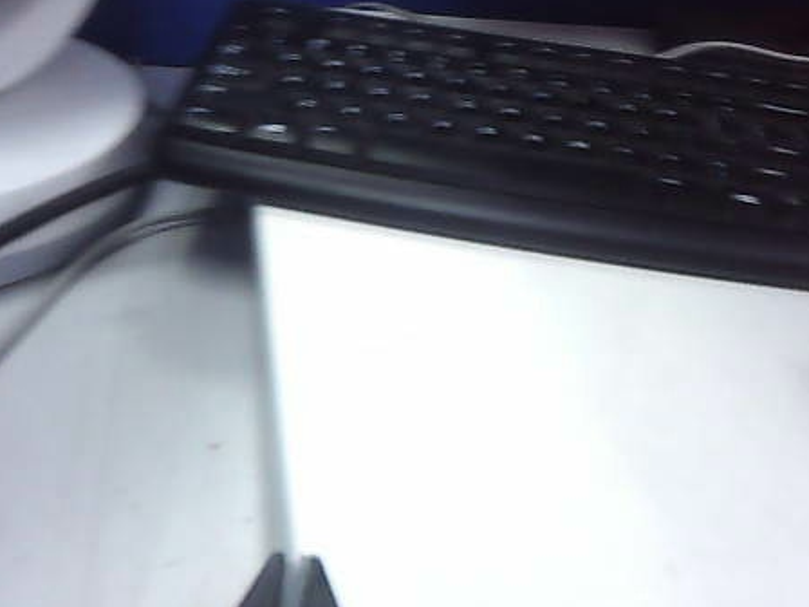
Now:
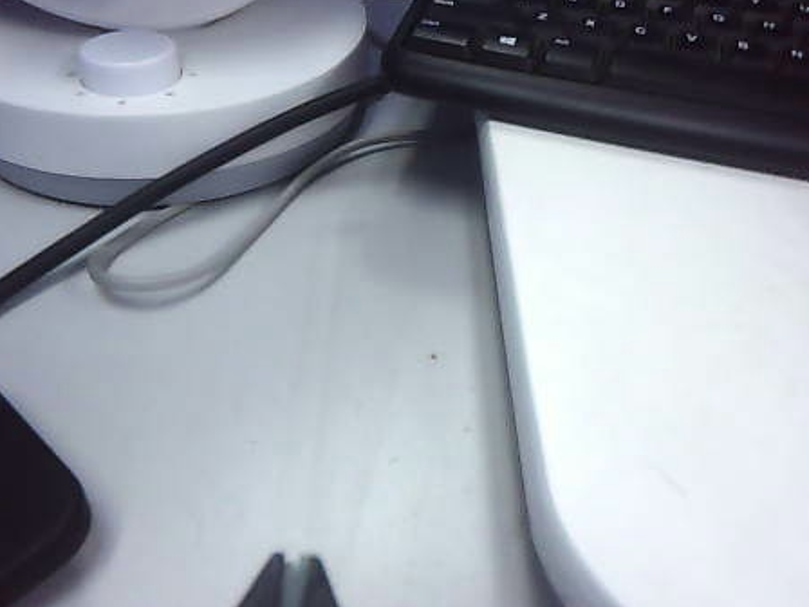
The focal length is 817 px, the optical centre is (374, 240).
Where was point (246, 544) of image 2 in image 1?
out of view
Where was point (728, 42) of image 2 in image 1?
[477, 128]
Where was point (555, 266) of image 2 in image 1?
[320, 353]
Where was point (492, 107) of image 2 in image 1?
[262, 193]
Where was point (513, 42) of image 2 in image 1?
[281, 129]
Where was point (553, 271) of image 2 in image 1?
[319, 359]
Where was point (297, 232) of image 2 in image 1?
[71, 323]
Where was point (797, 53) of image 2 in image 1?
[537, 137]
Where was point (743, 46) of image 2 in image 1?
[490, 131]
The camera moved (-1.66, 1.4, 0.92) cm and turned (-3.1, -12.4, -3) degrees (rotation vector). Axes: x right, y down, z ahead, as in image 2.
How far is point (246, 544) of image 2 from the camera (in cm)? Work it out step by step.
Same point in image 1: out of view, so can't triangulate
Estimated depth ≈ 22.5 cm
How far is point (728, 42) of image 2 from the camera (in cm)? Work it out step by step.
Same point in image 1: (477, 128)
Lens distortion: small
Corrected for the turn = (477, 128) rotated by (3.1, 12.4, 3) degrees = (674, 86)
Disparity in x = 674 − 728 = -54 px
Pixels from centre = 674 − 374 = 300 px
Depth = (focal length × move right − pixels from centre × move ahead) ÷ disparity = (817 × (-1.66) − 300 × 0.92) ÷ (-54) = (-1356.22 − 276) ÷ (-54) = -1632.22 ÷ (-54) = 30.2 cm
